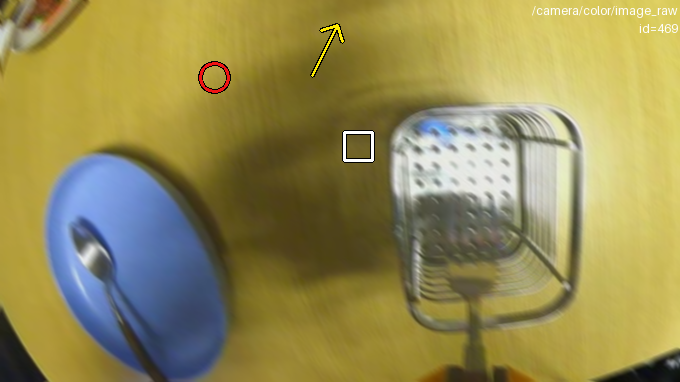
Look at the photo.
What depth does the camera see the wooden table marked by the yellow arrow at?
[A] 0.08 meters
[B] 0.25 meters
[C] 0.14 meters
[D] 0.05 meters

[B]

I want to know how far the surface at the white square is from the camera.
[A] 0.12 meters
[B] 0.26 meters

[B]

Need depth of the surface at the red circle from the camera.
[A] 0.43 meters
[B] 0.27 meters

[B]

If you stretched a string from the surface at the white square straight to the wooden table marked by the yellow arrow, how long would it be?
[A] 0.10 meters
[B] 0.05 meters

[A]

